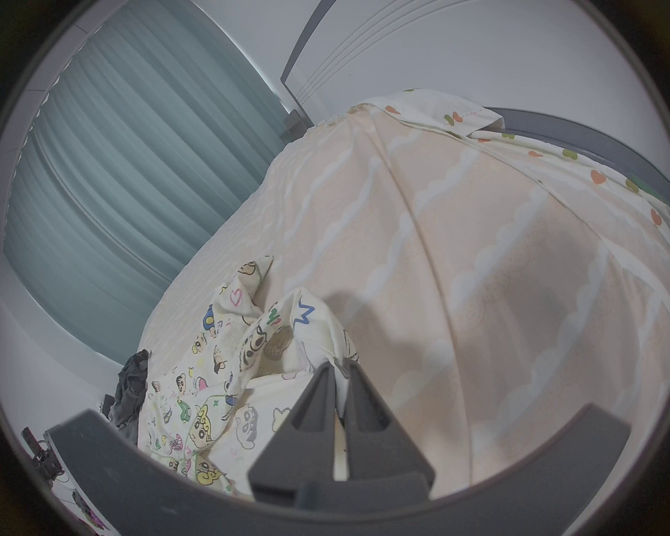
- How much farther from the viewer is the spot at (202,357) than the spot at (421,296)? Reply in plain English.
- 10.9 centimetres more distance.
- Judge whether the spot at (196,250) lies more than 75 centimetres away from the camera. Answer yes or no.
- Yes.
- Pick the nearer of the spot at (297,272) and the spot at (251,209). Reply in plain English.
- The spot at (297,272) is closer.
- How far apart, point to point, are the spot at (196,250) and the spot at (251,209)? Reply in plain English.
- About 108.2 centimetres.
- For the spot at (246,217) and the spot at (432,348), whose distance to the camera is larger? Reply in plain English.
- The spot at (246,217) is more distant.
- Give an estimate of the distance between the spot at (421,296) and the spot at (297,272). Reply in plain English.
- It comes to 14.6 centimetres.
